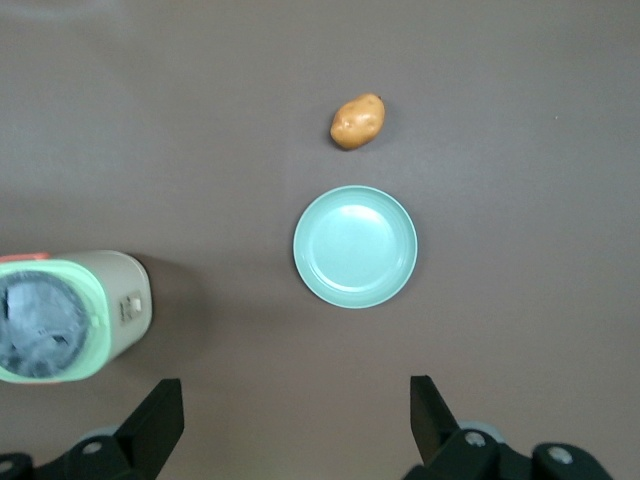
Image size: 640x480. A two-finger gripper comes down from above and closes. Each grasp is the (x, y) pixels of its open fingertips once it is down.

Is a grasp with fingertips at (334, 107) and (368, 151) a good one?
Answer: Yes

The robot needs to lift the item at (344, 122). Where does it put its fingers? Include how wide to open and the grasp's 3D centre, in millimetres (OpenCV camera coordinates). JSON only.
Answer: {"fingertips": [[345, 99], [370, 148]], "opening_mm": 85, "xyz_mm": [53, -183, 603]}

